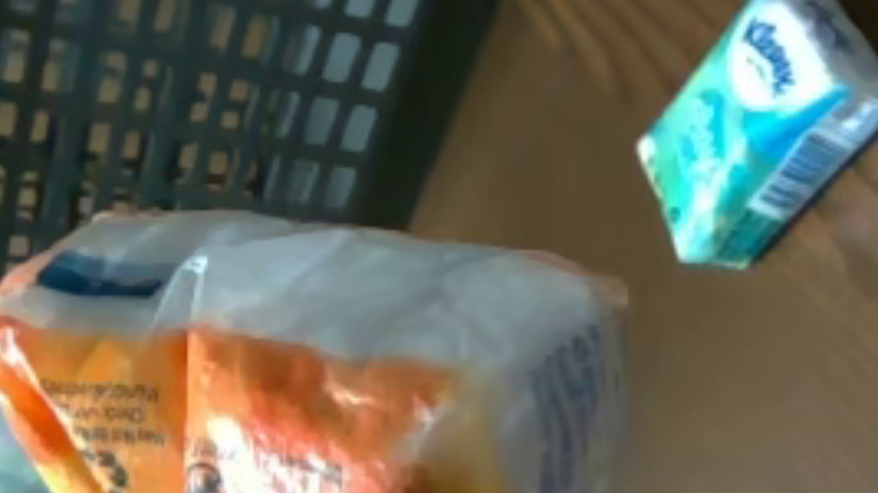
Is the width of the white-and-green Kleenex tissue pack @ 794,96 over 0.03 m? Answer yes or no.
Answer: Yes
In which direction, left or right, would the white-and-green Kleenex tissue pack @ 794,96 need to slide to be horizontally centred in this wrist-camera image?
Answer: Left
